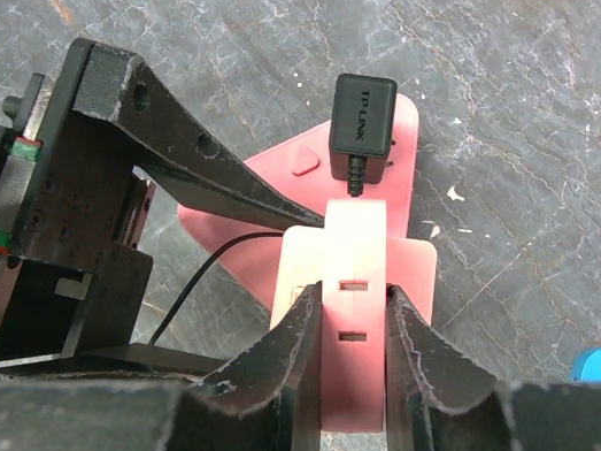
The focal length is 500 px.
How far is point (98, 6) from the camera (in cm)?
32.7
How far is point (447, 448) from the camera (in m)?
0.050
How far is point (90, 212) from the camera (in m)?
0.151
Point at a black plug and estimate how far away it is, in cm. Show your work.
Position in the image: (363, 111)
Edge pixels: (329, 133), (391, 139)
Size in pixels = sqrt((391 - 329)**2 + (139 - 133)**2) = 62 px
True size ~ 2.5 cm
Distance from the camera = focal length * true size / size in pixels = 500 * 2.5 / 62 = 20.2 cm
